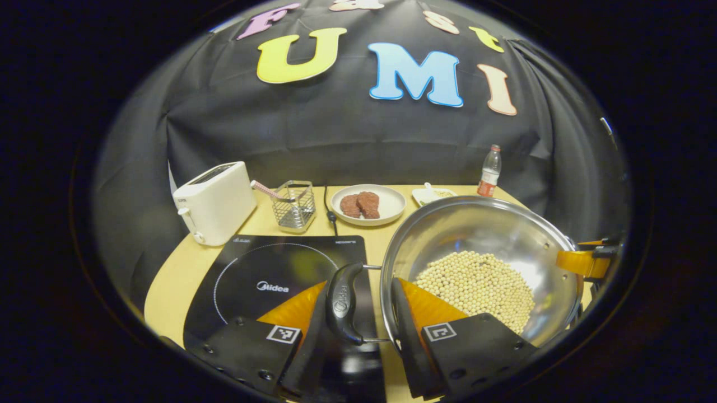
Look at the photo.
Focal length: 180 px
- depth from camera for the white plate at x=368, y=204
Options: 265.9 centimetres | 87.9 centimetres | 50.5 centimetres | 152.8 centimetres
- 50.5 centimetres
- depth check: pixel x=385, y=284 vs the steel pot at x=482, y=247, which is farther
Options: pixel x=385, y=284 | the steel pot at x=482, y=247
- the steel pot at x=482, y=247
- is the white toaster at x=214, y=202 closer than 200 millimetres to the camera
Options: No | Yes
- No
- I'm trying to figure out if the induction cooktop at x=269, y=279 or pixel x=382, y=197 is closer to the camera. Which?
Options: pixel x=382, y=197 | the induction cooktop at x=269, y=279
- the induction cooktop at x=269, y=279
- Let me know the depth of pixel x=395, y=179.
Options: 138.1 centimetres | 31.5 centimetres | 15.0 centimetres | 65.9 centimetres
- 65.9 centimetres
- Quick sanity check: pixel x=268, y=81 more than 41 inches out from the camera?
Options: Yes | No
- No
